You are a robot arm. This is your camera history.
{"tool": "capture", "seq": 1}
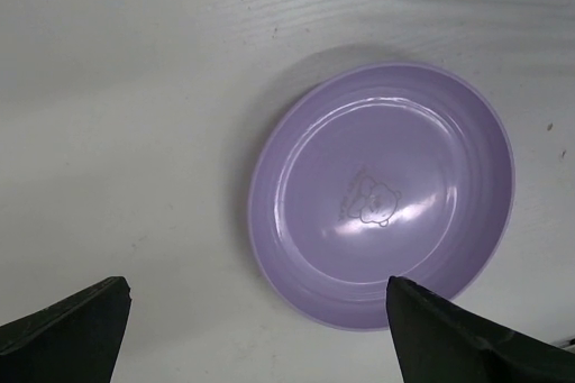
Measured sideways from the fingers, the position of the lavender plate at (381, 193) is 9 cm right.
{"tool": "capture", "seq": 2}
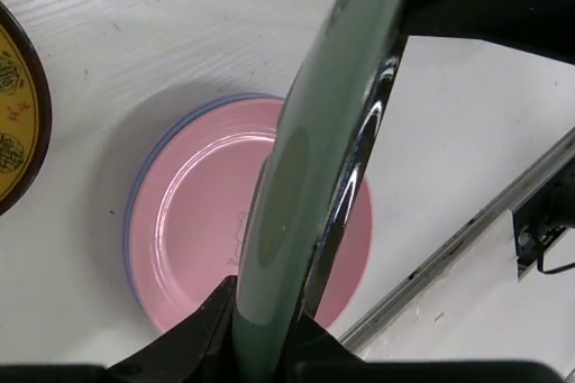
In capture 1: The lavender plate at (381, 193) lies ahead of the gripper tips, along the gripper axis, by 15 cm.
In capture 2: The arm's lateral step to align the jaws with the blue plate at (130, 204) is 8 cm left.
